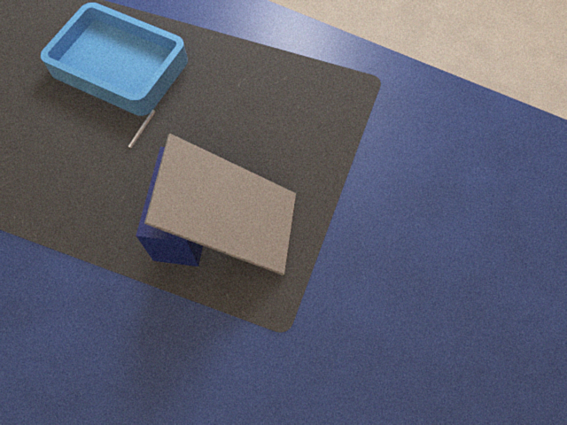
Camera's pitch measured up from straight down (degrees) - 25°
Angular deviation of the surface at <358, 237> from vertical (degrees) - 90°
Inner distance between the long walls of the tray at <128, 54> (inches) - 2.9 in
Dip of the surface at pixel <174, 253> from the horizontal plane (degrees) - 90°
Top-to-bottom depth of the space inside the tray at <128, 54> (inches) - 0.7 in
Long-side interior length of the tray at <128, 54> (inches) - 4.3 in
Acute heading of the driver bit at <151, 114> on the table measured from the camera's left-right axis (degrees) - 66°
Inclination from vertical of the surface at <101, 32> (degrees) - 90°
